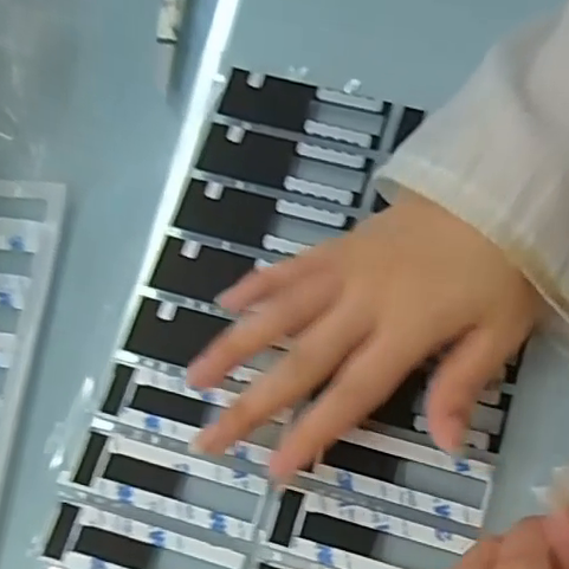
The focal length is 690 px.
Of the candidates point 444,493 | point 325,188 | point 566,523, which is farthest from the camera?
point 325,188

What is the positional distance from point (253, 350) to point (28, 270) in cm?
13.4

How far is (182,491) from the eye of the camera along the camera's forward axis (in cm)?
29.8

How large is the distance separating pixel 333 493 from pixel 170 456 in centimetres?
7.4

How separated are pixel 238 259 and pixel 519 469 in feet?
0.54

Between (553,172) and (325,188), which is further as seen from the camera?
(325,188)

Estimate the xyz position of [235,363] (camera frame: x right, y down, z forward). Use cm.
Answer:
(-1.9, 3.3, 28.1)

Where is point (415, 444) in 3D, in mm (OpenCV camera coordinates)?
(57, 70, 290)

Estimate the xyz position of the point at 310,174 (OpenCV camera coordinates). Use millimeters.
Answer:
(14, -53, 350)

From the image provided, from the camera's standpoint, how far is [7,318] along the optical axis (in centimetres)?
34.3

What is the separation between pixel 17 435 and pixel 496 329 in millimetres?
217

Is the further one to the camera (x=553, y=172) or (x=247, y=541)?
(x=247, y=541)

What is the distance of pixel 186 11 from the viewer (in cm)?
39.4

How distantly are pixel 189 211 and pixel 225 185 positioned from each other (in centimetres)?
2.2

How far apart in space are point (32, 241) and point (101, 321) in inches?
2.14

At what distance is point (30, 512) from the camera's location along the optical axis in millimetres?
305

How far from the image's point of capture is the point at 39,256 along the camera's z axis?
35.5 cm

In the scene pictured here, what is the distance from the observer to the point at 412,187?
11.44 inches

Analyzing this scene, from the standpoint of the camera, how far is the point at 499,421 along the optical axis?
0.29 m

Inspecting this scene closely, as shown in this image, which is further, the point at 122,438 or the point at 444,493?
the point at 122,438

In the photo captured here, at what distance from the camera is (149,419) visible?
0.31m

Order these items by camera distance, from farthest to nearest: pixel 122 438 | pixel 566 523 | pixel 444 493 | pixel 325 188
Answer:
pixel 325 188 → pixel 122 438 → pixel 444 493 → pixel 566 523

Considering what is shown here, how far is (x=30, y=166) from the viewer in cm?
36.8
